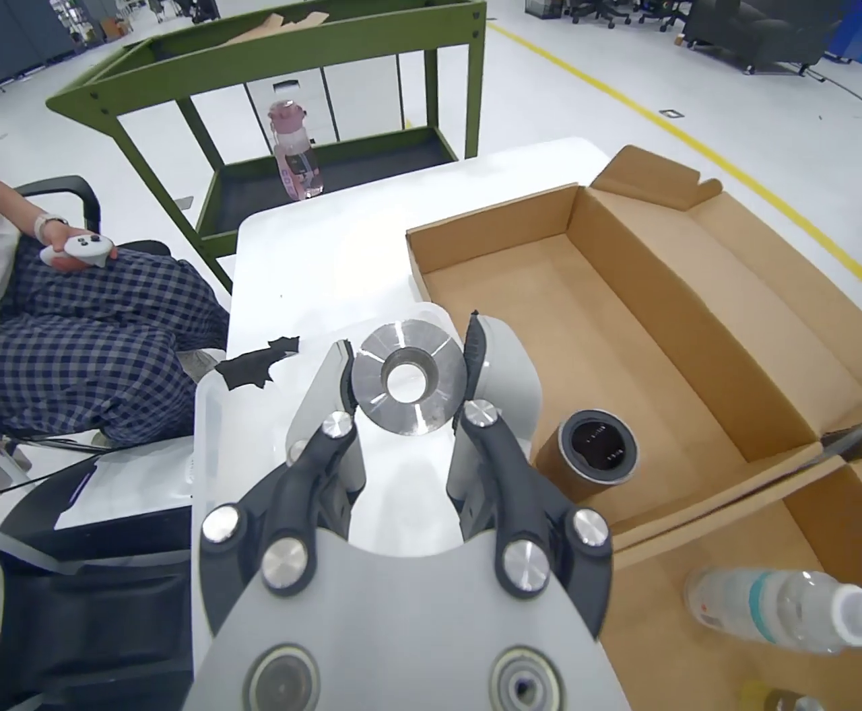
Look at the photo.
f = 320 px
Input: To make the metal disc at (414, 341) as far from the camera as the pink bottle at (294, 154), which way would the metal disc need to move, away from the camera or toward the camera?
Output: Away from the camera.
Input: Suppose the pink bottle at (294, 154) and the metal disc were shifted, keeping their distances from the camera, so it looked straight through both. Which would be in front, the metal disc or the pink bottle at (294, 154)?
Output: The metal disc.
